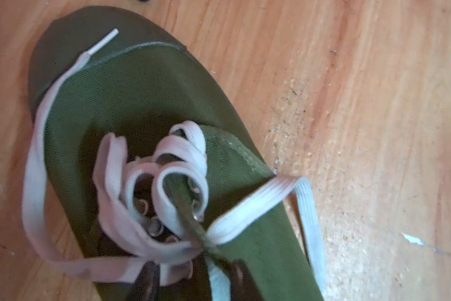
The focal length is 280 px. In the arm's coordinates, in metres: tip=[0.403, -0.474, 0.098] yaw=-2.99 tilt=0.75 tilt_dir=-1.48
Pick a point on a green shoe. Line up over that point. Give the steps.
Green shoe: at (95, 140)
Spot straight below the gripper: (185, 242)
Offset right in the image ≈ -0.046 m
Offset up in the image ≈ 0.051 m
Image right, in the arm's axes = (cos(yaw), sin(yaw)) = (cos(-2.99), sin(-2.99)) = (-0.989, -0.151)
Image up, in the arm's axes = (-sin(yaw), cos(yaw)) = (0.151, -0.989)
Move = offset right * image right + offset up * image up = -0.046 * (-0.989, -0.151) + 0.051 * (0.151, -0.989) = (0.053, -0.043) m
Target = tip + move = (0.403, -0.474) + (0.053, -0.043) = (0.456, -0.517) m
Length of the move = sqrt(0.053^2 + (-0.043)^2) = 0.068 m
Lined up before the move (within 0.02 m)? 0.068 >= 0.02, so no
